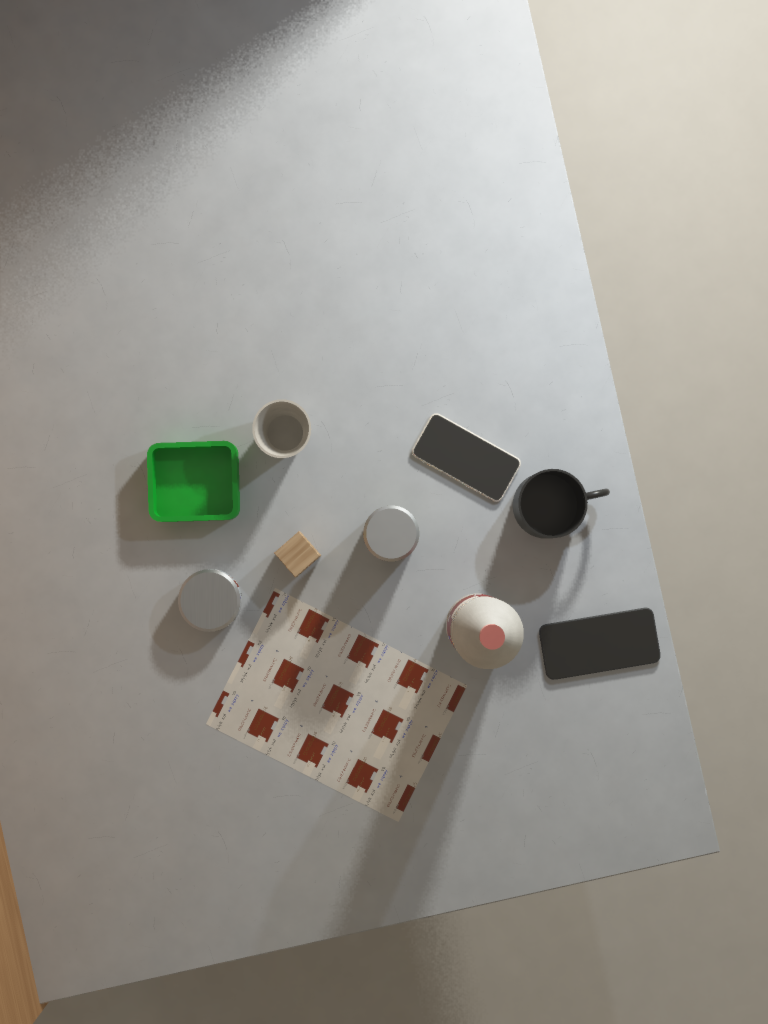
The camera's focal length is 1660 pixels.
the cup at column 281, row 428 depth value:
2.29 m
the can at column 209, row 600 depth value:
2.26 m
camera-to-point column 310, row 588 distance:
2.29 m
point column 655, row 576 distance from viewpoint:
2.29 m
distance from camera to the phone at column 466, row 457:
2.29 m
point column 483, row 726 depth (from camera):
2.29 m
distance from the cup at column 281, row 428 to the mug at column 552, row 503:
0.39 m
